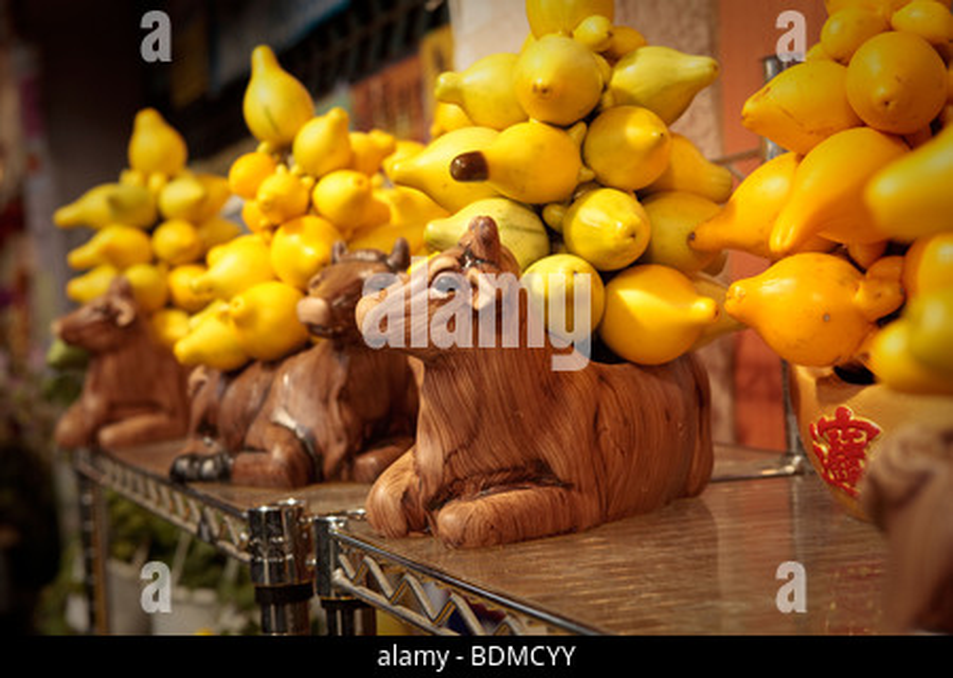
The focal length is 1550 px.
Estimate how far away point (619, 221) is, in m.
1.070
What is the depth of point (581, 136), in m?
1.116
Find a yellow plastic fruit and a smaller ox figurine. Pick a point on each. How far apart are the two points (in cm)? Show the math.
Yellow plastic fruit: at (814, 308), depth ≈ 94.9 cm
Smaller ox figurine: at (524, 416), depth ≈ 104.0 cm
Difference in the image plane ≈ 18.8 cm
Depth difference = 104.0 − 94.9 = 9.1 cm
Total distance = √(difference in the image plane² + depth difference²) = √(18.8² + 9.1²) = 20.9 cm
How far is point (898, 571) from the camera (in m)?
0.706
